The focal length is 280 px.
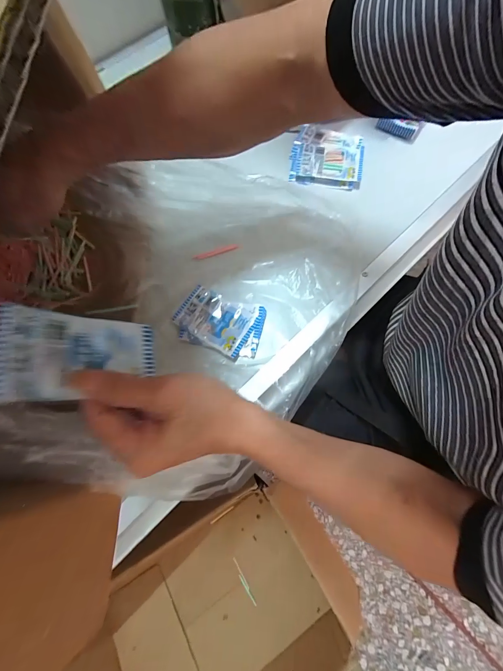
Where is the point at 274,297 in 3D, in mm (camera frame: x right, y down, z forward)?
(32, -52, 382)

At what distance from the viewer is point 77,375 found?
0.191 m

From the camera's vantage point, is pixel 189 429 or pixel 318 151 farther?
pixel 318 151

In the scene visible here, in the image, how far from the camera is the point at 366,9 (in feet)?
0.575

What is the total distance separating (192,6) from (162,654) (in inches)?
45.56

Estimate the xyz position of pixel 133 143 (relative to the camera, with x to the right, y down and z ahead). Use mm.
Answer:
(-109, -177, 256)

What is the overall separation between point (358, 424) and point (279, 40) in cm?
42.6

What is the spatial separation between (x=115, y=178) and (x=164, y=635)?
0.882 meters

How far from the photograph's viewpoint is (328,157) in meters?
0.459

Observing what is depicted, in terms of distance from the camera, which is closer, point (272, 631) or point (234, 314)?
point (234, 314)

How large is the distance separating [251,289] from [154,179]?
0.610 feet

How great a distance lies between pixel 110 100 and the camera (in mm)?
223

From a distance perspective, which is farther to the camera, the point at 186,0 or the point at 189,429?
the point at 186,0

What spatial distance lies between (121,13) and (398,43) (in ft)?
1.992

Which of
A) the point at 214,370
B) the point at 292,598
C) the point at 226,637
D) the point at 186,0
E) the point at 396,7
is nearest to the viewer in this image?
the point at 396,7

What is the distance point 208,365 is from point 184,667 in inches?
26.14

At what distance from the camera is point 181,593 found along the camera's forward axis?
1.966 ft

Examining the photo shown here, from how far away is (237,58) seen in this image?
219mm

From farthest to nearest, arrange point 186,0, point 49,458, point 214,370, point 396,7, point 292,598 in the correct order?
point 292,598 > point 186,0 > point 214,370 > point 49,458 > point 396,7

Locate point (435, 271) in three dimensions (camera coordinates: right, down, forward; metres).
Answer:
(0.161, -0.056, 0.242)

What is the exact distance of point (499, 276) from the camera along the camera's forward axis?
214 mm

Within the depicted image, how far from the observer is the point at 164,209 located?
38.1 centimetres

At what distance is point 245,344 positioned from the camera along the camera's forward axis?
36.5cm
